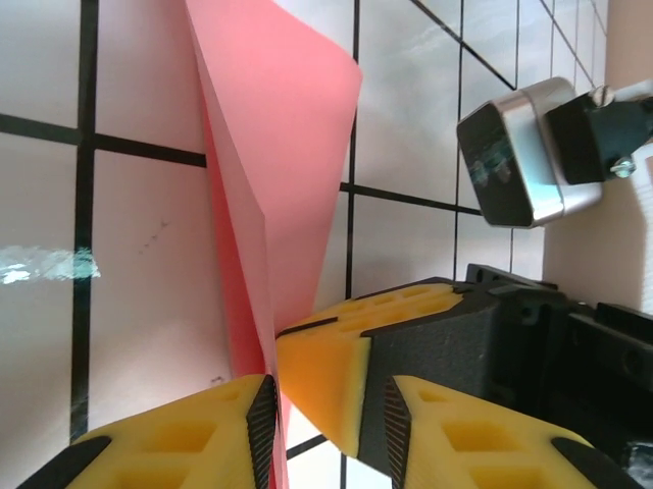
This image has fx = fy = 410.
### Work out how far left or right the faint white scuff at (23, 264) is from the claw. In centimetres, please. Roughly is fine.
Close to 7 cm left.

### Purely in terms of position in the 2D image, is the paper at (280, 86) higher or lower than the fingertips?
The paper at (280, 86) is higher in the 2D image.

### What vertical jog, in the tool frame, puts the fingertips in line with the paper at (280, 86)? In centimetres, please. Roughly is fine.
The gripper should go 6 cm up.

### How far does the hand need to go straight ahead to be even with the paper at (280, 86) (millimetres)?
79 mm in the pointing direction.

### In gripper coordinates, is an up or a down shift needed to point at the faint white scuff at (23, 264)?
You'd move up.

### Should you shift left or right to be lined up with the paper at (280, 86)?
Should be left.

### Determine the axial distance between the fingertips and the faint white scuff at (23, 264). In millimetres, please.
That'd be 7 mm.

